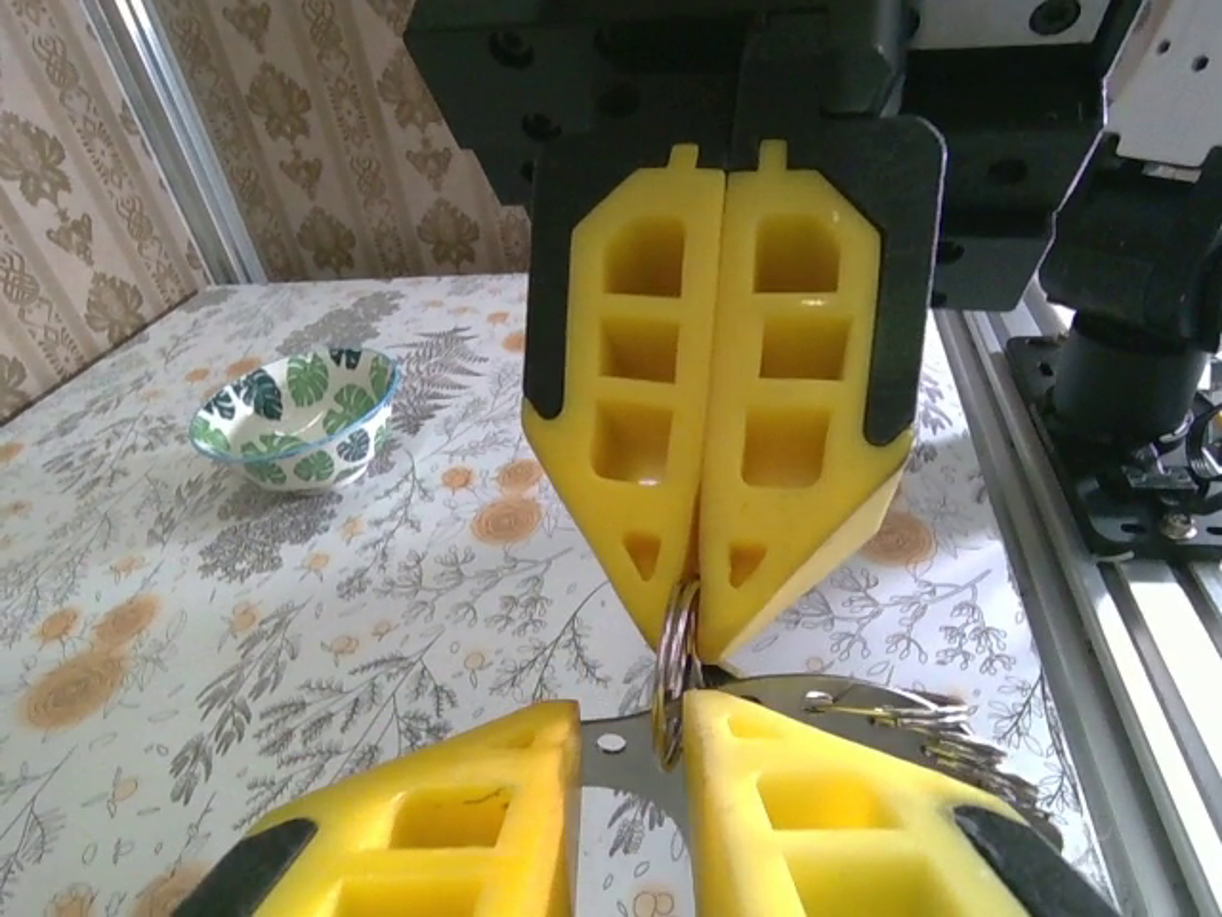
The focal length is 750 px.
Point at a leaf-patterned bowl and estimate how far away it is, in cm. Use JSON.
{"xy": [302, 419], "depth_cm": 49.0}
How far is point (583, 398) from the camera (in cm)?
10.1
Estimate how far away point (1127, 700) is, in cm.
28.1
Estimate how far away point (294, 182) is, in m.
0.753
